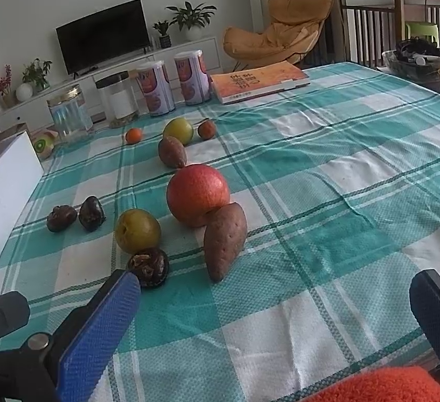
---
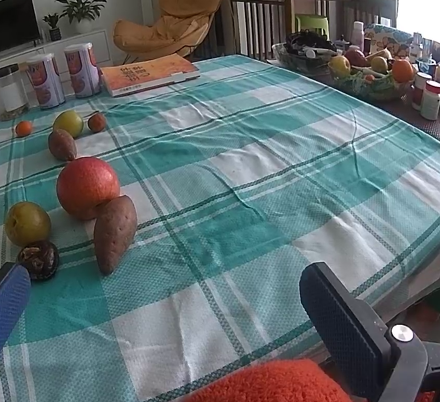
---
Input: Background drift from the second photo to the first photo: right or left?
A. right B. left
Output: A.
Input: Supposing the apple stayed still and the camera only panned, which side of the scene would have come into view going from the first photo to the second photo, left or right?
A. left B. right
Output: B.
